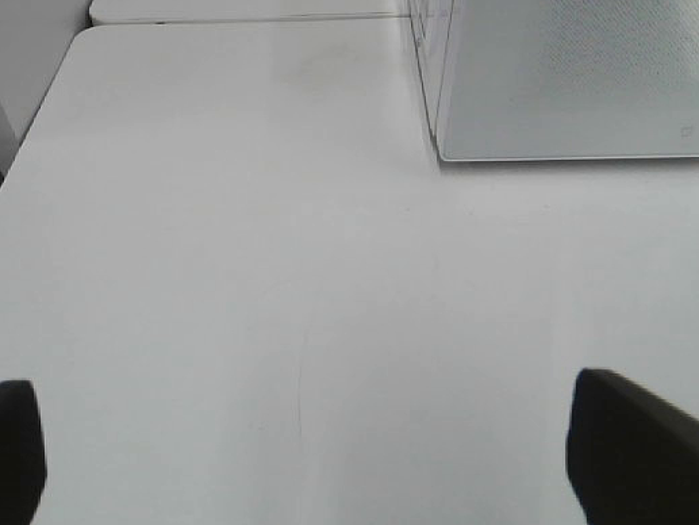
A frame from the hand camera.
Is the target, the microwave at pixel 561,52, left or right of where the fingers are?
Right.
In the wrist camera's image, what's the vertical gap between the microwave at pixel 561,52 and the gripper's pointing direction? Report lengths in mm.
30mm up.
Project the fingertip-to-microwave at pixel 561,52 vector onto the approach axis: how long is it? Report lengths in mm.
About 365mm.
